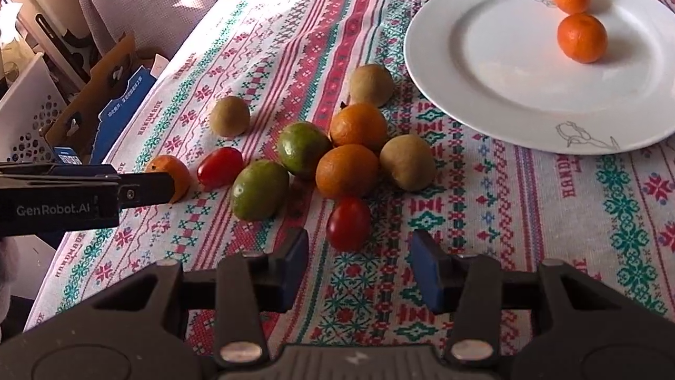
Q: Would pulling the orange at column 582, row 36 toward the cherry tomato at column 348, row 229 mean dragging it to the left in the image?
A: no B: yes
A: B
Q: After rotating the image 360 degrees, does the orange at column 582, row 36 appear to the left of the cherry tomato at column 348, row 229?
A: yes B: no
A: B
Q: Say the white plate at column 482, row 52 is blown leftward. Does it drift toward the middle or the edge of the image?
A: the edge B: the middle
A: B
